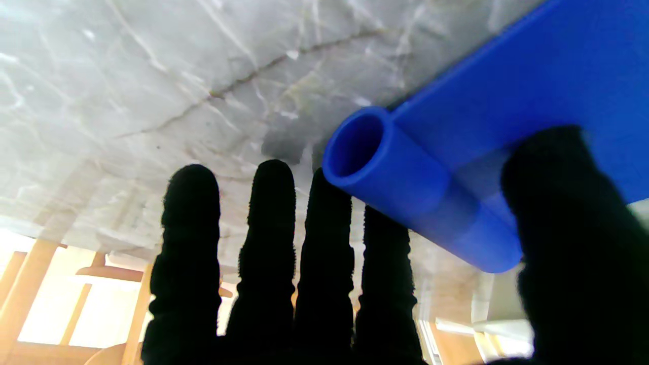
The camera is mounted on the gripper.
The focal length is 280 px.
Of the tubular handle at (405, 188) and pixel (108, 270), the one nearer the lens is the tubular handle at (405, 188).
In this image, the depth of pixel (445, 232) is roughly 99 mm.
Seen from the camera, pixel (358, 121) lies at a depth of 85 mm.
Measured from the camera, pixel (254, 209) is 94 mm away.
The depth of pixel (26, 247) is 242 mm.
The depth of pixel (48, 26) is 71 mm.
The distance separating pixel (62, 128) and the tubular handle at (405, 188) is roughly 131 mm.
